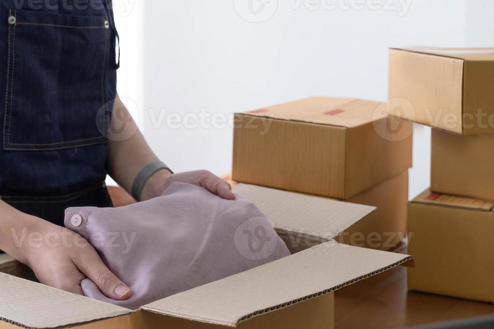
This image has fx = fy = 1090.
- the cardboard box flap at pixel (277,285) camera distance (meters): 1.29
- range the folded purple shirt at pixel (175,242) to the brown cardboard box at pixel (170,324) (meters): 0.15
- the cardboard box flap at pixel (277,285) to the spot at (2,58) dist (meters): 0.57
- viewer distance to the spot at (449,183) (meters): 1.87
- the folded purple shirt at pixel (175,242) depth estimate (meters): 1.38
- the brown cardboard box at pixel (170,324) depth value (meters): 1.26
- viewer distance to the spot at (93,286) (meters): 1.32
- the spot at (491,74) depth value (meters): 1.75
